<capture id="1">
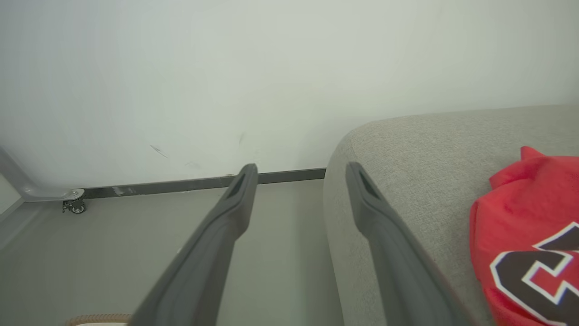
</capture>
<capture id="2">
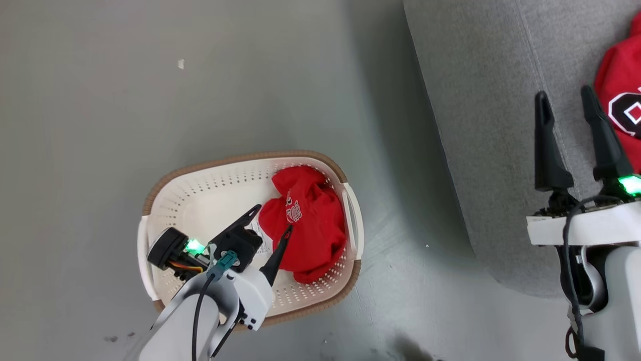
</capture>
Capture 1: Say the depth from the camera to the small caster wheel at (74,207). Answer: 702mm
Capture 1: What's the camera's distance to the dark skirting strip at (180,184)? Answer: 756mm
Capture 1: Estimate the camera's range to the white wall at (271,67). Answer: 546mm
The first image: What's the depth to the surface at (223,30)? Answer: 491mm
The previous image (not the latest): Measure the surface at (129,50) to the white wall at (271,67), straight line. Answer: 330mm
